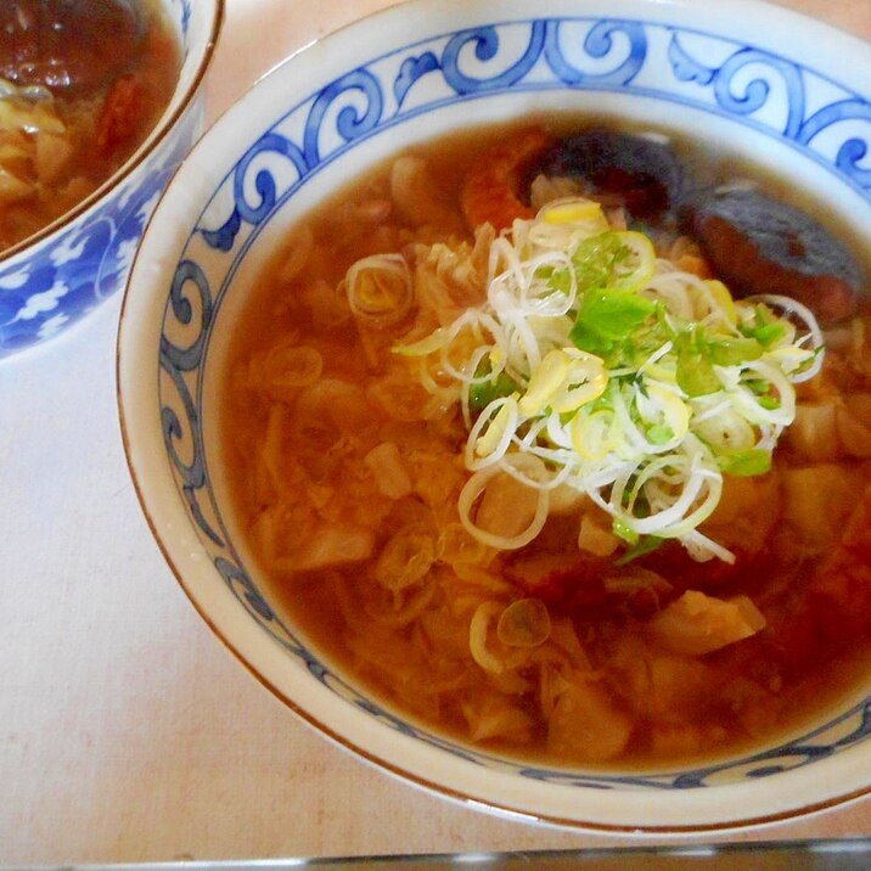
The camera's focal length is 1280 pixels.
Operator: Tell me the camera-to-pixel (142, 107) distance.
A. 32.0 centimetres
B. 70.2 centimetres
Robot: A
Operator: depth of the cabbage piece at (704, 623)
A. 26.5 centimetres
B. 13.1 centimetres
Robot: A
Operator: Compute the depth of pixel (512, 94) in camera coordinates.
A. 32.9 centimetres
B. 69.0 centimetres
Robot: A
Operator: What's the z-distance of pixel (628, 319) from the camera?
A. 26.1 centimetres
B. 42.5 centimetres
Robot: A
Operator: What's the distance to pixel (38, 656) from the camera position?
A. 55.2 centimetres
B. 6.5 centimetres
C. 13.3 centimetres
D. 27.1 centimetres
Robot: D
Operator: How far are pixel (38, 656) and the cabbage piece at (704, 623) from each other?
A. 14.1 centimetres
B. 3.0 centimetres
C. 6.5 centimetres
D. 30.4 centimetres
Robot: A
